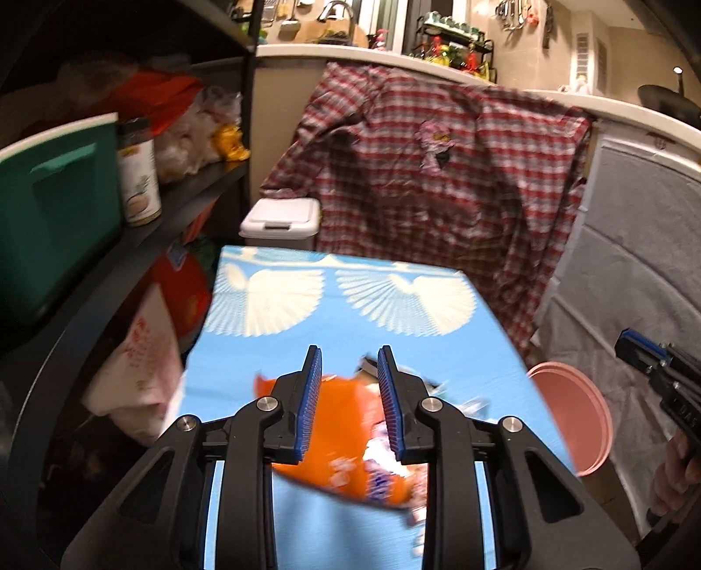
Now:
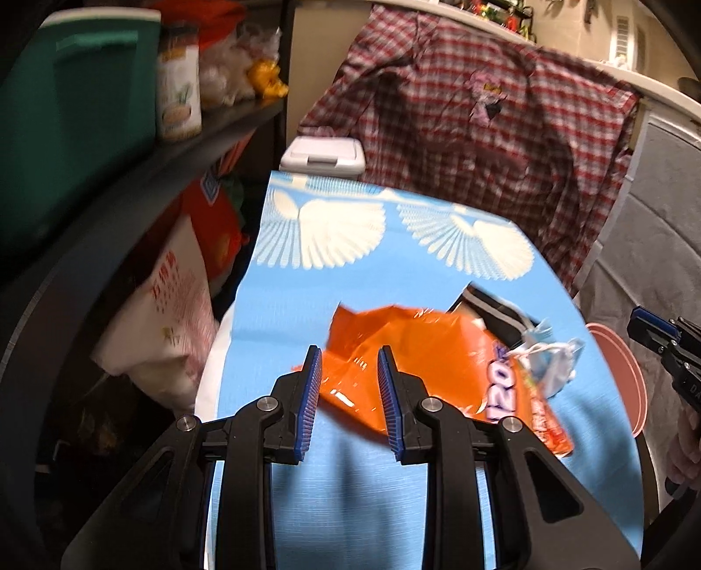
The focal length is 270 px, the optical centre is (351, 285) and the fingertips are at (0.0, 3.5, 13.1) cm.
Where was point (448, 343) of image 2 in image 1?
[343, 406]
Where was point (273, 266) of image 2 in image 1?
[220, 335]
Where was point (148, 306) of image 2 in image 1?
[123, 363]
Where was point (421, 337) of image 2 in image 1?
[326, 400]
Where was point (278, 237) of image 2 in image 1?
[227, 307]
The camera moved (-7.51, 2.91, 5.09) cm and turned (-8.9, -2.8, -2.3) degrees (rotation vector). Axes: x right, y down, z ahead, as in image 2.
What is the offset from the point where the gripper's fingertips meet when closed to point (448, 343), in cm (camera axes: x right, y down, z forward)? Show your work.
In image 1: (343, 406)
Lens distortion: too large to triangulate
Estimated depth ~ 19.8 cm
Right of the camera ~ 7.6 cm
Down from the camera ~ 4.5 cm
Offset = (right, down, depth) - fingertips = (7.6, 4.5, 19.8) - (0.0, 3.5, 13.1) = (7.6, 1.0, 6.7) cm
If I closed now, would that point be between the fingertips? no
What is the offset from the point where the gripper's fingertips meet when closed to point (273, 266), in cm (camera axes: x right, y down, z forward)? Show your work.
In image 1: (220, 335)
Lens distortion: too large to triangulate
Estimated depth ~ 30.4 cm
Right of the camera ~ -9.0 cm
Down from the camera ~ -2.2 cm
Offset = (right, down, depth) - fingertips = (-9.0, -2.2, 30.4) - (0.0, 3.5, 13.1) = (-9.0, -5.7, 17.3) cm
If I closed now, would that point be between the fingertips? no
